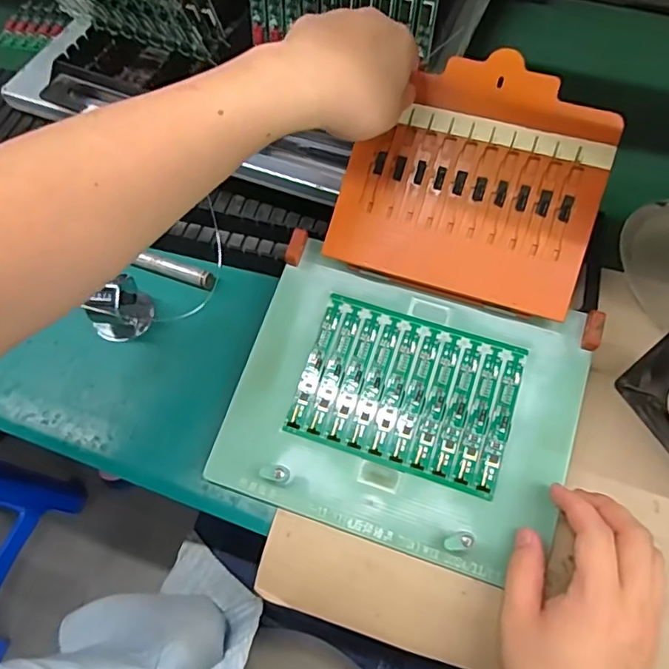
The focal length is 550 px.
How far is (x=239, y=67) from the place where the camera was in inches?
12.42

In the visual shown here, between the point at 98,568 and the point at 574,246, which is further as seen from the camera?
the point at 98,568

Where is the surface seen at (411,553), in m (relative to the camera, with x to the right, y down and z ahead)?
(0.056, 0.157, 0.394)

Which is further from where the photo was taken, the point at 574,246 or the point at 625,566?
the point at 574,246

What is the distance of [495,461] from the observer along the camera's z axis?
40.7 centimetres

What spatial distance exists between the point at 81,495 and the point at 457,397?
106.9 centimetres

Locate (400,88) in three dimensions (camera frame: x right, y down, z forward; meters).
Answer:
(0.044, -0.163, 0.363)

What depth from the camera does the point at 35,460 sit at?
116.8 centimetres

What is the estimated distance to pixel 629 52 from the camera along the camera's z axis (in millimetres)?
735

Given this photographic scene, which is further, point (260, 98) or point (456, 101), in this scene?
point (456, 101)

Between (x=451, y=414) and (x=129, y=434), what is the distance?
25.9cm

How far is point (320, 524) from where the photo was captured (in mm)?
411

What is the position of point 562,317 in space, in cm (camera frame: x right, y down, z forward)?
(17.4, -1.3, 41.9)

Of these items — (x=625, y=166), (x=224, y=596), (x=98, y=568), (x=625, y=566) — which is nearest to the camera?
(x=625, y=566)

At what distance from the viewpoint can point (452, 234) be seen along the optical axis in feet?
1.435

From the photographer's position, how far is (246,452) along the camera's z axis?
0.424 meters

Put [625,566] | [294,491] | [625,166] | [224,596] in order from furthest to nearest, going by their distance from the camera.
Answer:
[625,166] → [224,596] → [294,491] → [625,566]

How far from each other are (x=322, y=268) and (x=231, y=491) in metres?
0.196

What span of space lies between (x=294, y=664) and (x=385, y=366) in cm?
22.3

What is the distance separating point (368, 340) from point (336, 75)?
201 millimetres

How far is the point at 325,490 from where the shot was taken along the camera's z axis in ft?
1.350

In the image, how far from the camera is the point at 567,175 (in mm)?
425

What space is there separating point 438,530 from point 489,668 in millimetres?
95
